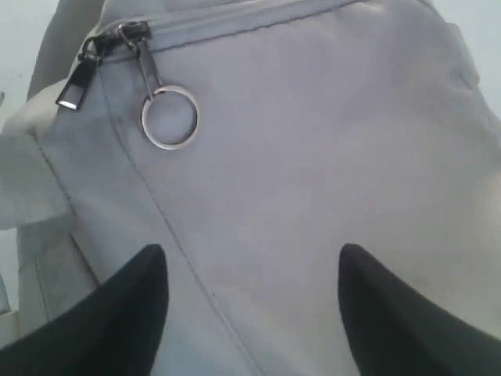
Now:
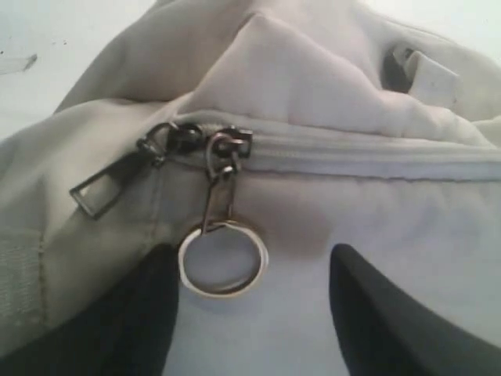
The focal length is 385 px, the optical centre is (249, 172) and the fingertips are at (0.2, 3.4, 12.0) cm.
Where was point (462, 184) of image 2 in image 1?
[304, 19]
